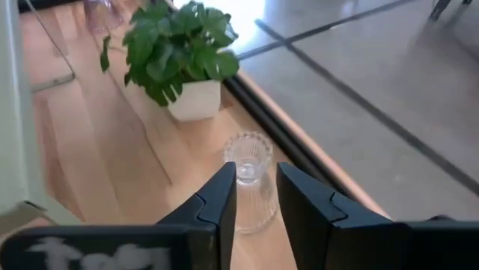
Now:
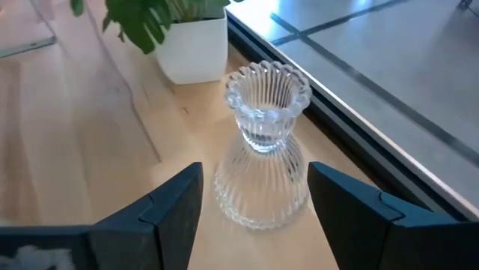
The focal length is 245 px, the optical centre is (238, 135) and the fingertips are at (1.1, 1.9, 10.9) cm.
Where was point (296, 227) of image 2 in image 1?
[268, 231]
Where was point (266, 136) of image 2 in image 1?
[248, 178]
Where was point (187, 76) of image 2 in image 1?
[189, 116]
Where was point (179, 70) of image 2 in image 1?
[183, 112]
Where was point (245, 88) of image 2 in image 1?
[236, 150]
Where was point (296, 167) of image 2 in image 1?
[265, 190]
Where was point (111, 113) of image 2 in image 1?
[129, 145]
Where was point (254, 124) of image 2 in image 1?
[241, 173]
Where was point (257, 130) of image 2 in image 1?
[243, 176]
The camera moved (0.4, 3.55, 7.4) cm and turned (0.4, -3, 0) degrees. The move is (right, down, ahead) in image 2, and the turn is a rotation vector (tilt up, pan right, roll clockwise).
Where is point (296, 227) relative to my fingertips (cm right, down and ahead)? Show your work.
In image 1: (268, 231)
Lens distortion: small, but the point shifts too little to triangulate reliably
Depth by eye: about 16.2 cm
Right of the camera = (x - centre x) * depth / focal length = (296 - 238) * 16.2 / 245 = 3.8 cm
Down from the camera = (y - centre y) * depth / focal length = (227 - 135) * 16.2 / 245 = 6.1 cm
Offset = (right, down, depth) - fingertips = (3.8, 6.1, 16.2) - (1.1, 1.9, 10.9) = (2.7, 4.2, 5.3) cm
Is that point where the fingertips would close? no
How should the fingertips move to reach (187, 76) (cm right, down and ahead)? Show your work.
In image 1: (189, 116)
Lens distortion: small
Without the rotation = (189, 116) rotated by (-0.4, 3, 0) degrees = (202, 118)
Shift in y = 118 - 76 = 42 px
Pixels from centre = 118 - 135 = -17 px
Depth = (focal length * move down - pixels from centre * move ahead) / shift = (245 * 3.55 - (-17) * 7.4) / 42 = (869.75 - (-125.8)) / 42 = 995.55 / 42 = 23.7 cm
Right of the camera = (x - centre x) * depth / focal length = (187 - 238) * 23.7 / 245 = -4.9 cm
Down from the camera = (y - centre y) * depth / focal length = (76 - 135) * 23.7 / 245 = -5.7 cm
Offset = (right, down, depth) - fingertips = (-4.9, -5.7, 23.7) - (1.1, 1.9, 10.9) = (-6.0, -7.6, 12.8) cm
Is that point where the fingertips would close? no
